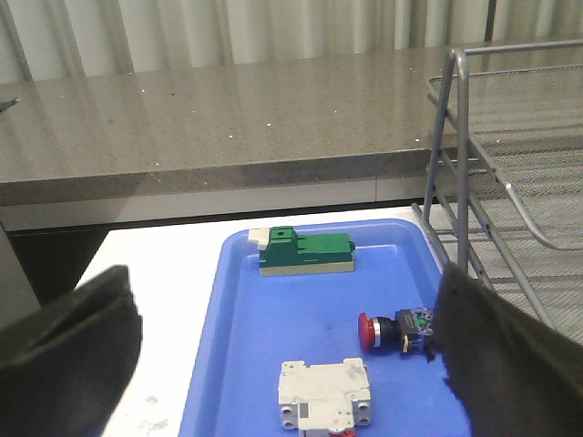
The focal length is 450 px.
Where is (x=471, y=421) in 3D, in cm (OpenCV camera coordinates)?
(3.6, 4.5, 9.1)

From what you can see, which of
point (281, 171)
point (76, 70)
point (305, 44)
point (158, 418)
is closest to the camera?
point (158, 418)

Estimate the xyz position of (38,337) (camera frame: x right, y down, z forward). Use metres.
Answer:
(-0.039, 0.021, 0.069)

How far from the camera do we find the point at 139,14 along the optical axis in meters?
1.091

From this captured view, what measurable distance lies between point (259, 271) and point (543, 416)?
0.505 metres

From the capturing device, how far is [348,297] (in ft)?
1.682

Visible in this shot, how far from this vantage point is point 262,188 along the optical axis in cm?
66.2

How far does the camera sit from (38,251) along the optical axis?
0.722 metres

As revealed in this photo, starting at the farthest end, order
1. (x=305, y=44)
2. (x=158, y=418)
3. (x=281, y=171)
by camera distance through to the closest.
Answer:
(x=305, y=44) → (x=281, y=171) → (x=158, y=418)

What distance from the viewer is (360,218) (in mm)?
651

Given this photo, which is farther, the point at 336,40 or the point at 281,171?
the point at 336,40

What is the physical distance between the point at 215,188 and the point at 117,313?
0.576 metres

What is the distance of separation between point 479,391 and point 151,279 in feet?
1.774

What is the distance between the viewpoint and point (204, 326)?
0.457 meters

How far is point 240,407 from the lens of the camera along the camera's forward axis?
40.3 centimetres

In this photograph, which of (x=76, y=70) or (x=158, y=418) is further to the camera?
(x=76, y=70)

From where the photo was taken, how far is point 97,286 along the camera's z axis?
8.5cm

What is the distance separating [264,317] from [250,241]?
96 millimetres

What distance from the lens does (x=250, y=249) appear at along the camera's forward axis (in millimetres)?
586

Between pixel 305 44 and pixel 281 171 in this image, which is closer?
pixel 281 171

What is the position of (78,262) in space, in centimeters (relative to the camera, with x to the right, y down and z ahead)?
(-34.5, 10.4, 72.7)

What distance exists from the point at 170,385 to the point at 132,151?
0.400 meters

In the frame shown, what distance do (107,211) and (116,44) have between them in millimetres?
655
